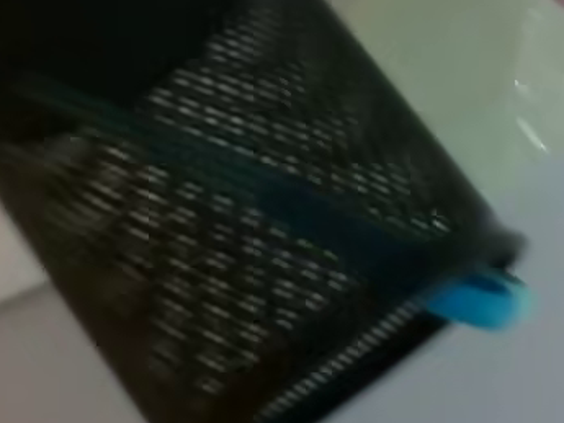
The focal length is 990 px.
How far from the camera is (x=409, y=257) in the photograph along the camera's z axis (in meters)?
0.164

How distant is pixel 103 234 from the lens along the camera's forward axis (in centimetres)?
17.8

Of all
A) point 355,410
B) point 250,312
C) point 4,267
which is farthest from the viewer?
point 355,410

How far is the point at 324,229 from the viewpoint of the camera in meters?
0.168

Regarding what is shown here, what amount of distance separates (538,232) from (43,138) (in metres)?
0.307

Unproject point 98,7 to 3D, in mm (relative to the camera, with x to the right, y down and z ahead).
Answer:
(-33, -37, 185)

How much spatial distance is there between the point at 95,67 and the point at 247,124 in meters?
0.030

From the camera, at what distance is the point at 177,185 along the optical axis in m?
0.175

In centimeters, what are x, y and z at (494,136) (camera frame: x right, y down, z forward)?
(9.1, -3.2, 41.8)

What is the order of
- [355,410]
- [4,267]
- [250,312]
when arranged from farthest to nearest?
[355,410] → [4,267] → [250,312]

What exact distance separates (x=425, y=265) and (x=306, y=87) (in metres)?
0.040

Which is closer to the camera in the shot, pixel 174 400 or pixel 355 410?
pixel 174 400

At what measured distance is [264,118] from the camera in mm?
176

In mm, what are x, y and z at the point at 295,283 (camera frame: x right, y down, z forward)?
(2, 12, 166)

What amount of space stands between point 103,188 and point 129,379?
3.4cm

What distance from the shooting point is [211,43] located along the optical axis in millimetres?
183

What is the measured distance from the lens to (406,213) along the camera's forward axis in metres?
0.167

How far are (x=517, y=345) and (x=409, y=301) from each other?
263 mm

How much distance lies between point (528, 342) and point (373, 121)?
10.29 inches

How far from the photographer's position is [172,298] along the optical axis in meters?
0.171

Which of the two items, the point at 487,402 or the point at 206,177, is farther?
the point at 487,402

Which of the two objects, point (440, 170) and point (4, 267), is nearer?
point (440, 170)

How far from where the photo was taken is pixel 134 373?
174 mm
